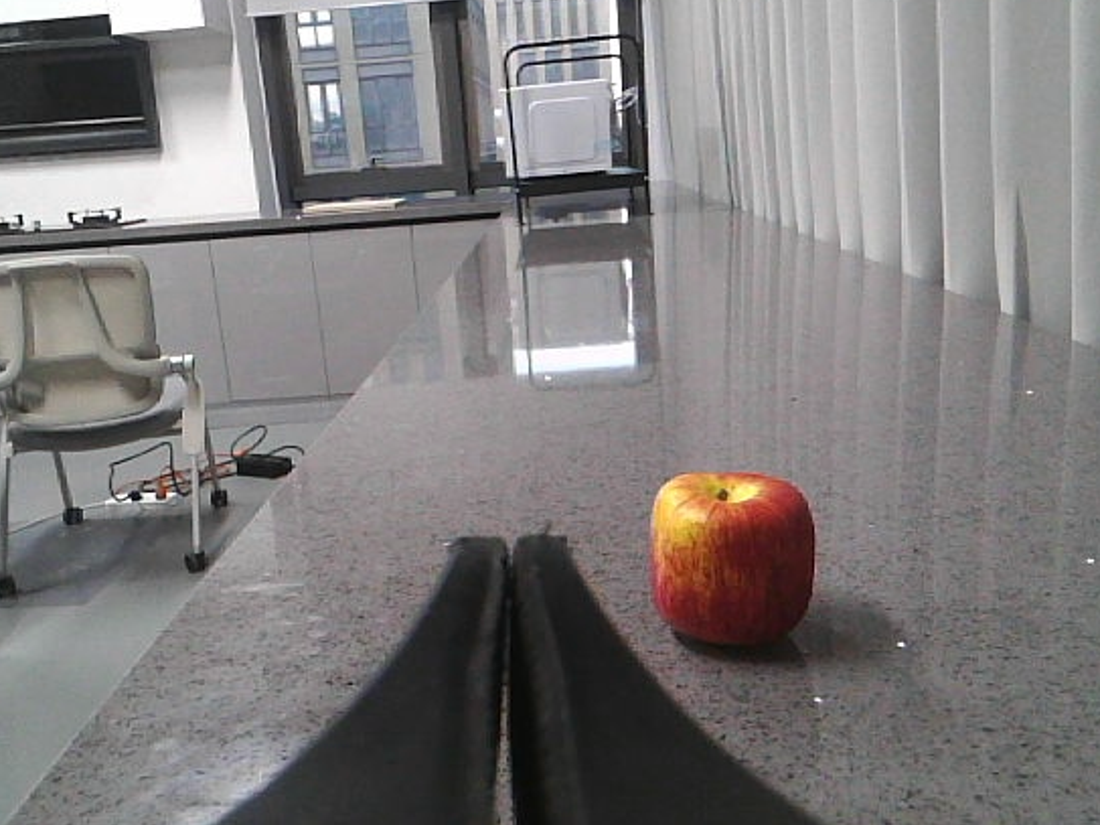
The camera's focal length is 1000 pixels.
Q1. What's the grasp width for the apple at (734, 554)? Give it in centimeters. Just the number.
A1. 6.3

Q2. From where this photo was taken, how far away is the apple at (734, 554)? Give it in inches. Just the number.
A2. 15.1

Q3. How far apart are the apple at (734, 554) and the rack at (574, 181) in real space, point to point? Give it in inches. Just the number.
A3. 88.5

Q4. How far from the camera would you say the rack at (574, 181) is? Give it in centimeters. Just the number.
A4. 256.7

